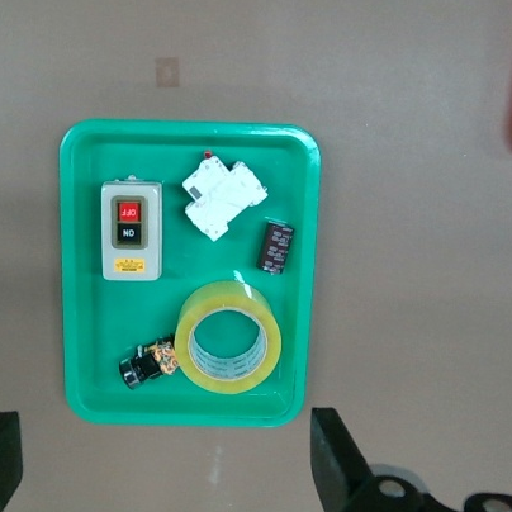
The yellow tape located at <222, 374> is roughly 4 inches across.
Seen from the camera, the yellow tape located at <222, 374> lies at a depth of 21 inches.
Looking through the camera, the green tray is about 22 inches away.
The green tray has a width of 10 inches.
